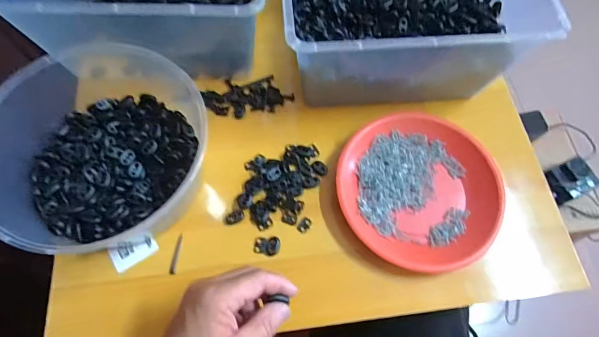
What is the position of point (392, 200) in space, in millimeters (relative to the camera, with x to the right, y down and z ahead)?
(111, 38, 437)

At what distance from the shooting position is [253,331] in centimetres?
29.9

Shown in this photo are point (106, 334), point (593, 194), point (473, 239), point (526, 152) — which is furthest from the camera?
point (593, 194)

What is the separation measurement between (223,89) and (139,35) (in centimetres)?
12.3

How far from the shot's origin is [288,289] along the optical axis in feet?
1.078

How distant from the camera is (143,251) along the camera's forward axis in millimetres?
415

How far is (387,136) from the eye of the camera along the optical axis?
0.466m

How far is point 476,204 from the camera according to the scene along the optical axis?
17.10 inches

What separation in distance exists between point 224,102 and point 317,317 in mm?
293

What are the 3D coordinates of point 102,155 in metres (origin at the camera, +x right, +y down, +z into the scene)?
(-0.233, -0.016, 0.431)

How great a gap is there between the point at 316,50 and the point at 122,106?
0.264m

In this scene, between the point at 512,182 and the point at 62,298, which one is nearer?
the point at 62,298

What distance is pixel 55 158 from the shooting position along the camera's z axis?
424 mm

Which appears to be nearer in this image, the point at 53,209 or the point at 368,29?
the point at 53,209

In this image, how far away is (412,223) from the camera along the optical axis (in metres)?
0.432

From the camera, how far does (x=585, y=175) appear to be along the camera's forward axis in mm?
702

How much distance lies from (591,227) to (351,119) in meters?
0.622

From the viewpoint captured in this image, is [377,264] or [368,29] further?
[368,29]

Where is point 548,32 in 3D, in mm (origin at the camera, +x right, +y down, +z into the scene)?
(272, -149, 398)

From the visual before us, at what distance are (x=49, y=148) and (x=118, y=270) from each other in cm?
16.5

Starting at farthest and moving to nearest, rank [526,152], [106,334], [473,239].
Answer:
[526,152] → [473,239] → [106,334]

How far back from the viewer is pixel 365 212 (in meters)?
0.425

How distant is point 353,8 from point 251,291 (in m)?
0.420
